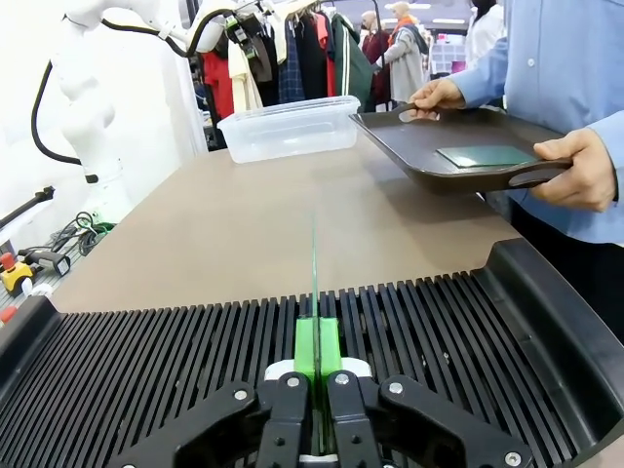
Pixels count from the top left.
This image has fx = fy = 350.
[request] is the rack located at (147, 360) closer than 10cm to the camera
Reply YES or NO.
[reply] NO
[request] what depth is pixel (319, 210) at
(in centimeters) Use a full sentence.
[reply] The distance from the camera to pixel (319, 210) is 48.3cm.
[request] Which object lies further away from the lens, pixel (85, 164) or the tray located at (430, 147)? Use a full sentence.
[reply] Of the two, pixel (85, 164) and the tray located at (430, 147), the farther is pixel (85, 164).
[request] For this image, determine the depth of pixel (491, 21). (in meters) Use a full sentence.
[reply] From where the picture was taken, pixel (491, 21) is about 1.606m away.
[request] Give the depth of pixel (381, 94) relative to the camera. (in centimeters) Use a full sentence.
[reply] The camera is separated from pixel (381, 94) by 315.3cm.
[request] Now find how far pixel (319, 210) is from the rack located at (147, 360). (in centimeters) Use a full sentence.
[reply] In the real scene, the rack located at (147, 360) and pixel (319, 210) are separated by 31.2cm, point to point.
